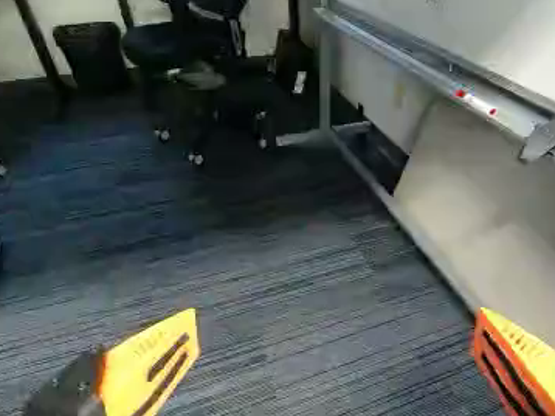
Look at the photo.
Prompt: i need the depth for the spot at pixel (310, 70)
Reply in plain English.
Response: The camera is separated from the spot at pixel (310, 70) by 106.8 inches.

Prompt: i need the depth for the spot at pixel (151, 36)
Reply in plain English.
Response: The camera is separated from the spot at pixel (151, 36) by 72.9 inches.

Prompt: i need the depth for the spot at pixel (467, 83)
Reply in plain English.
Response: The camera is separated from the spot at pixel (467, 83) by 35.0 inches.

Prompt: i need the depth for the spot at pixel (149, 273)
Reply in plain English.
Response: The camera is separated from the spot at pixel (149, 273) by 54.9 inches.

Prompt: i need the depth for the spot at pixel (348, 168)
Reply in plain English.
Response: The camera is separated from the spot at pixel (348, 168) by 73.2 inches.

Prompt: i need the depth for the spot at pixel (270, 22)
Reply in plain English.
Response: The camera is separated from the spot at pixel (270, 22) by 117.5 inches.

